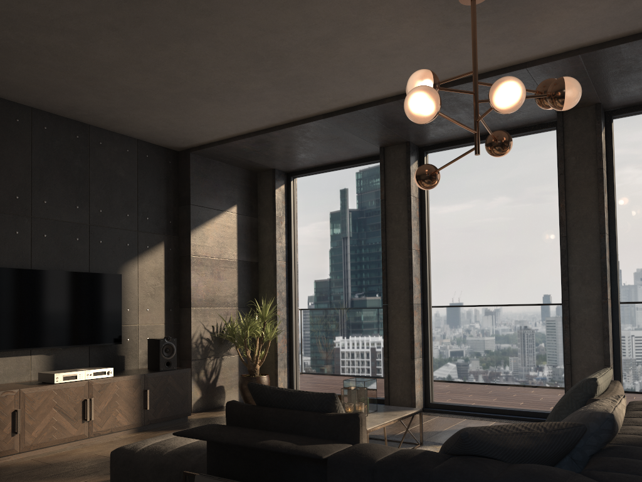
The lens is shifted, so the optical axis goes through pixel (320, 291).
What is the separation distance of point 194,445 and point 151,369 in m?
2.79

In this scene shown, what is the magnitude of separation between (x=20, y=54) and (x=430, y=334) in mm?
4671

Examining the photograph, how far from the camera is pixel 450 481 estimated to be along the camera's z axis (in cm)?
184

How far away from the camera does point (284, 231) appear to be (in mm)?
7332

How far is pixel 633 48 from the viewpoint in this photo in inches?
159

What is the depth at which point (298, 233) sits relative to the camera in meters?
7.36

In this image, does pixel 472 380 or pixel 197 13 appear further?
pixel 472 380

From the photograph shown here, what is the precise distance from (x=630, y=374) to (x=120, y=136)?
5.62 m

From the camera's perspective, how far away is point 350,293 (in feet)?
22.6

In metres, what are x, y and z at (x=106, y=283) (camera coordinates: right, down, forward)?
(-2.16, -0.09, 5.59)

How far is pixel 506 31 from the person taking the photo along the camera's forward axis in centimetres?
385

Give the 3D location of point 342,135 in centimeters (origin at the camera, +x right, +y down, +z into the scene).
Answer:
(23, -167, 591)

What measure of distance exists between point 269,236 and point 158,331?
1954mm

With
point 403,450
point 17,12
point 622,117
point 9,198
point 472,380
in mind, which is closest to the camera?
point 403,450

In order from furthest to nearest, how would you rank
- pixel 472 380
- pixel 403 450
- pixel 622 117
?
pixel 472 380, pixel 622 117, pixel 403 450

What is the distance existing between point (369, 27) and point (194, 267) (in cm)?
356

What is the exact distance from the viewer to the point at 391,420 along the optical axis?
162 inches

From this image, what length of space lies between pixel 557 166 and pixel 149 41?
13.1 feet

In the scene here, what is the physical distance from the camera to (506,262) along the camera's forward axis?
19.1ft

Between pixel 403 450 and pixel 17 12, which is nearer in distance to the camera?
pixel 403 450

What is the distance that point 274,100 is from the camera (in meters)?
5.04

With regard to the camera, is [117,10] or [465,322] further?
[465,322]

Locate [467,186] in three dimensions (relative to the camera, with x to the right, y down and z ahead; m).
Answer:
(1.61, -1.16, 6.08)
